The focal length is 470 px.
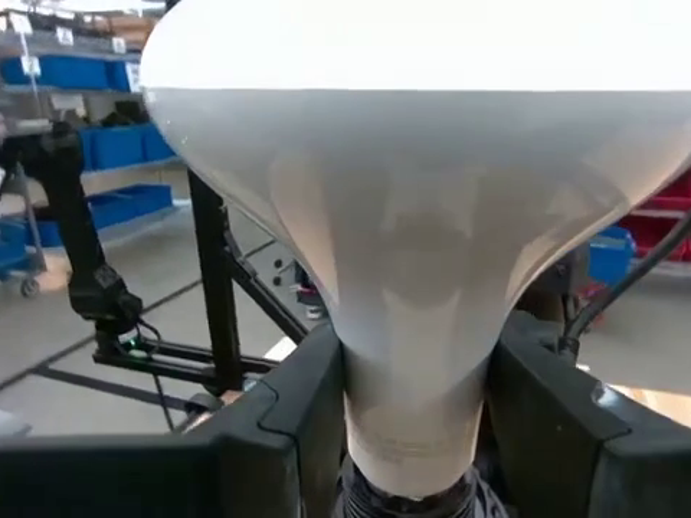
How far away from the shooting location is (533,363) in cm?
8.0

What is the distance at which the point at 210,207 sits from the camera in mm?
641

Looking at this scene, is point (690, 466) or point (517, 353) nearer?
point (690, 466)

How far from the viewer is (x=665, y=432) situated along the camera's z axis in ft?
0.19

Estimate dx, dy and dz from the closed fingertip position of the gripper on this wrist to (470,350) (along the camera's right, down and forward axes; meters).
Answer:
(0.006, -0.002, -0.023)

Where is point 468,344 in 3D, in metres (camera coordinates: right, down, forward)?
(0.023, 0.016, 0.084)

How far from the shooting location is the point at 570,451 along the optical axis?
0.207 feet

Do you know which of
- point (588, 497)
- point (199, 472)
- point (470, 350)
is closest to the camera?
point (199, 472)

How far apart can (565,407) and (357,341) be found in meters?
0.04

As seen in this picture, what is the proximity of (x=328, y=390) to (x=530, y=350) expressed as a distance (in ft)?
0.13

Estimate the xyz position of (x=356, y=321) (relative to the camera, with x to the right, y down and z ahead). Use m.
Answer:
(0.002, 0.011, 0.085)

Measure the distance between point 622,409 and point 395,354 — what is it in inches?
1.48

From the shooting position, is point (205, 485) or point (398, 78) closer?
point (205, 485)

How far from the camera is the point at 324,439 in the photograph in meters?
0.07

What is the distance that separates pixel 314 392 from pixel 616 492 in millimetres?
41

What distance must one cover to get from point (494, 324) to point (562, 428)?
0.02 m

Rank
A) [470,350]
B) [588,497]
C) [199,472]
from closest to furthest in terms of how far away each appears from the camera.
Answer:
[199,472], [588,497], [470,350]

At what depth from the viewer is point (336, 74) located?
60mm

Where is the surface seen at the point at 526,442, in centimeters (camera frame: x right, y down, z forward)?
(3.1, 3.1, 7.7)

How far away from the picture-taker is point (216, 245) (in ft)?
2.15

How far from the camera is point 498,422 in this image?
0.291 feet

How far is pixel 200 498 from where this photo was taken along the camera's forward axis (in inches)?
1.38

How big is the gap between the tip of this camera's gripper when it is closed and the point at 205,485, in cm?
7.9

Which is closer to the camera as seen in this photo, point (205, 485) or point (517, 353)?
point (205, 485)
